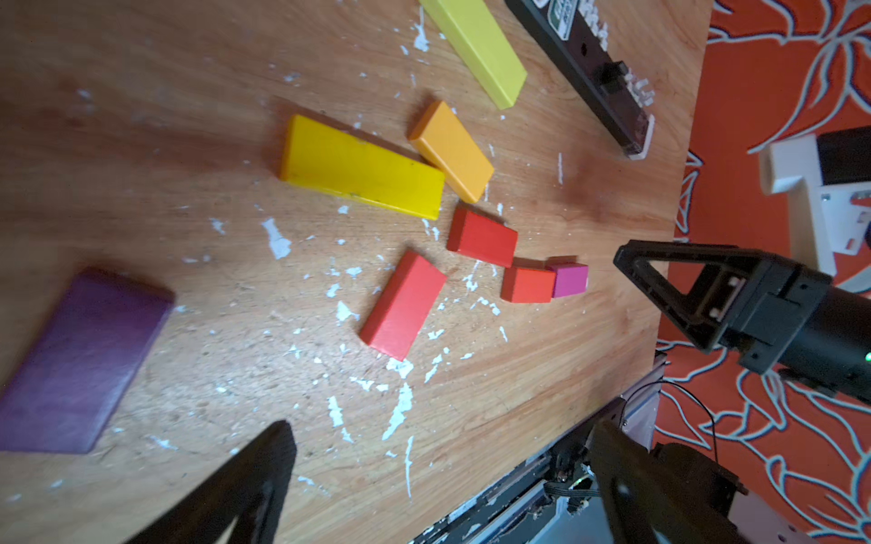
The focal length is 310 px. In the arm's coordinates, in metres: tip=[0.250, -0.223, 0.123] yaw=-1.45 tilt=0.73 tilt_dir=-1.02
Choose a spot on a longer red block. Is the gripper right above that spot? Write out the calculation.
Longer red block: pixel (413, 289)
Spot straight below the gripper: (324, 329)
Offset right in the image ≈ 0.051 m
Offset up in the image ≈ 0.016 m
Image right, in the arm's axes = (cos(yaw), sin(yaw)) = (cos(-1.45), sin(-1.45)) = (0.121, -0.993)
Image up, in the arm's axes = (-sin(yaw), cos(yaw)) = (0.993, 0.121)
Move = offset right · image right + offset up · image up = 0.051 · (0.121, -0.993) + 0.016 · (0.993, 0.121) = (0.022, -0.049) m
Target = tip + move = (0.250, -0.223) + (0.022, -0.049) = (0.272, -0.272) m
Distance to move = √(0.022² + (-0.049)²) = 0.054 m
Lined up (within 0.02 m)? 0.054 ≥ 0.02, so no
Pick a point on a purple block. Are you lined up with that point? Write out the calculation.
Purple block: pixel (83, 348)
Spot straight below the gripper: (324, 329)
Offset right in the image ≈ -0.087 m
Offset up in the image ≈ 0.020 m (measured in the arm's xy plane; from this camera angle, the point appears below the landing spot)
Image right, in the arm's axes = (cos(yaw), sin(yaw)) = (cos(-1.45), sin(-1.45)) = (0.121, -0.993)
Image up, in the arm's axes = (-sin(yaw), cos(yaw)) = (0.993, 0.121)
Move = offset right · image right + offset up · image up = -0.087 · (0.121, -0.993) + 0.020 · (0.993, 0.121) = (0.009, 0.089) m
Target = tip + move = (0.250, -0.223) + (0.009, 0.089) = (0.259, -0.134) m
Distance to move = √(0.009² + 0.089²) = 0.089 m
Lined up (within 0.02 m)? 0.089 ≥ 0.02, so no
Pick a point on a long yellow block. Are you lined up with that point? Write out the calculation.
Long yellow block: pixel (464, 19)
Spot straight below the gripper: (324, 329)
Offset right in the image ≈ 0.091 m
Offset up in the image ≈ 0.170 m
Image right, in the arm's axes = (cos(yaw), sin(yaw)) = (cos(-1.45), sin(-1.45)) = (0.121, -0.993)
Image up, in the arm's axes = (-sin(yaw), cos(yaw)) = (0.993, 0.121)
Move = offset right · image right + offset up · image up = 0.091 · (0.121, -0.993) + 0.170 · (0.993, 0.121) = (0.180, -0.070) m
Target = tip + move = (0.250, -0.223) + (0.180, -0.070) = (0.430, -0.293) m
Distance to move = √(0.180² + (-0.070)²) = 0.193 m
Lined up (within 0.02 m)? 0.193 ≥ 0.02, so no
